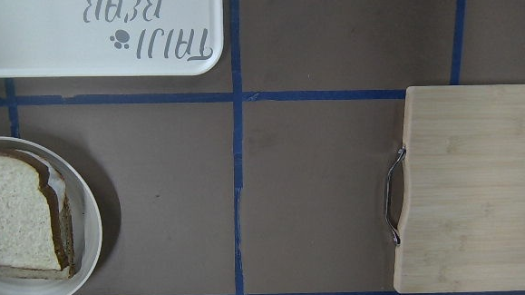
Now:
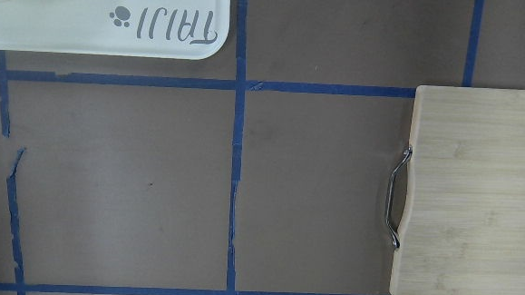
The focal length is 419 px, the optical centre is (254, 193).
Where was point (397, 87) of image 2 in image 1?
[388, 89]
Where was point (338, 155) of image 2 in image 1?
[335, 158]
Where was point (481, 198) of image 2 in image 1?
[476, 191]
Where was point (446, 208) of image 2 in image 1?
[443, 202]
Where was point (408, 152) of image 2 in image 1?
[402, 150]
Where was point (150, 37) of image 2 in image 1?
[150, 57]
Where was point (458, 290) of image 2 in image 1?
[460, 282]
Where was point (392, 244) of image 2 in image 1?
[393, 241]
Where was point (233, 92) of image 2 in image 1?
[231, 103]
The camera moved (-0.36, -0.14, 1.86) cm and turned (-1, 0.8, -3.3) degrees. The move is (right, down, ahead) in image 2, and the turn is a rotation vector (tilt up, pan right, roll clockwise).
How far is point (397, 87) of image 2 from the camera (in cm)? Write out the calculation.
In image 1: (388, 89)
Lens distortion: small
Without the rotation = (388, 89) rotated by (1, -0.8, 3.3) degrees = (388, 89)
Disparity in x = 388 - 397 = -9 px, too small to triangulate
Depth: about 44.1 cm
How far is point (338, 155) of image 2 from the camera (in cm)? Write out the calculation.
In image 1: (335, 158)
Lens distortion: small
Without the rotation = (335, 158) rotated by (1, -0.8, 3.3) degrees = (331, 155)
Disparity in x = 331 - 338 = -7 px, too small to triangulate
Depth: about 45.7 cm
